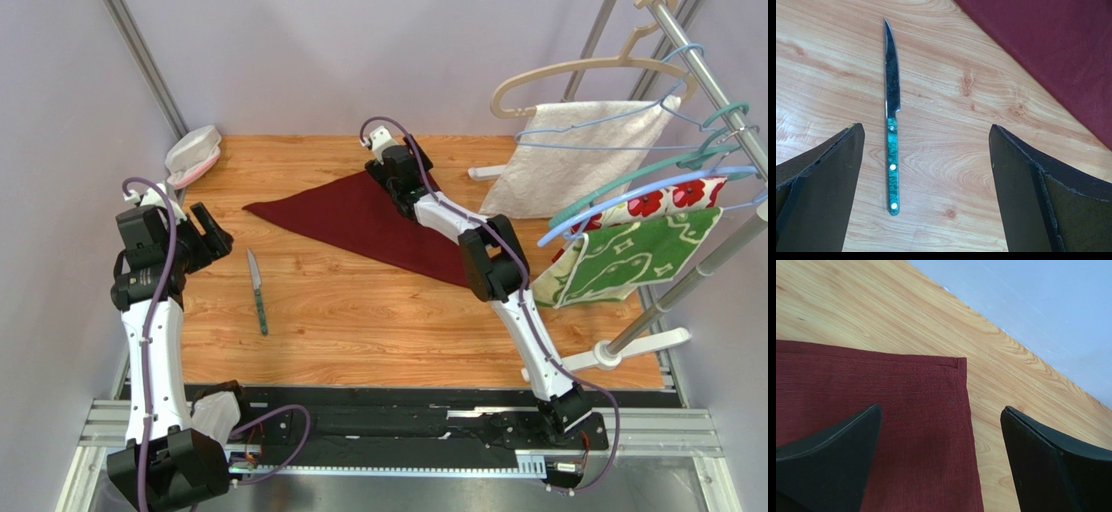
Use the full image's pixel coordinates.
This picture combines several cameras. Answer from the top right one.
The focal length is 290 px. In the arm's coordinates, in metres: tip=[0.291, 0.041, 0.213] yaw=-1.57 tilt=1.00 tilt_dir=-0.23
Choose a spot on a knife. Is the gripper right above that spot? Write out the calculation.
Knife: pixel (891, 112)
Going straight down, the gripper lands at: (870, 123)
Error right in the picture ~ 0.024 m
Error up in the picture ~ 0.014 m
Picture right, in the arm's axes = (cos(yaw), sin(yaw)) = (cos(-1.57), sin(-1.57)) = (0.001, -1.000)
Picture up, in the arm's axes = (-sin(yaw), cos(yaw)) = (1.000, 0.001)
Move = error right * picture right + error up * picture up = 0.024 * (0.001, -1.000) + 0.014 * (1.000, 0.001) = (0.014, -0.024) m
Target = tip + move = (0.291, 0.041) + (0.014, -0.024) = (0.305, 0.017) m
Distance to move = sqrt(0.014**2 + (-0.024)**2) = 0.028 m
Lined up (within 0.02 m)? 0.028 >= 0.02, so no
